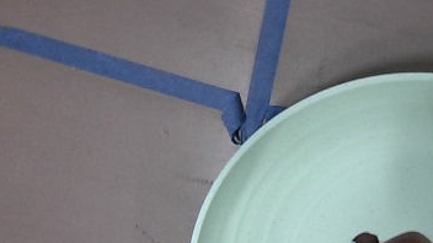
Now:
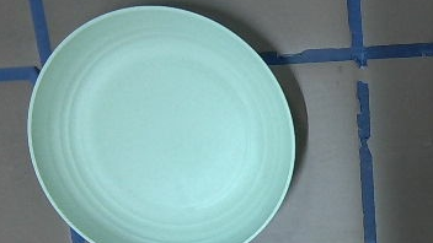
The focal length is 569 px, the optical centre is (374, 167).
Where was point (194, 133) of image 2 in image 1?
out of view
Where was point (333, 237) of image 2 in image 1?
out of view
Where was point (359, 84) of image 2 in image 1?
out of view
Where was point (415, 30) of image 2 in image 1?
out of view
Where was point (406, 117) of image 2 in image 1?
out of view
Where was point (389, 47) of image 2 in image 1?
out of view
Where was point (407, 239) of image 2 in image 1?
out of view
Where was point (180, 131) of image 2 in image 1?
out of view
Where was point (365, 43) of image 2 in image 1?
out of view
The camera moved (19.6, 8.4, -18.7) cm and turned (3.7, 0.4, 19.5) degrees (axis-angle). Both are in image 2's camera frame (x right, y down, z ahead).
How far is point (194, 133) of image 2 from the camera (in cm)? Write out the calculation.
Match in image 1: out of view, so can't triangulate
Depth ~ 45.0 cm
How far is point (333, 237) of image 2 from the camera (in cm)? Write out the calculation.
Match in image 1: out of view, so can't triangulate
Depth ~ 47.3 cm
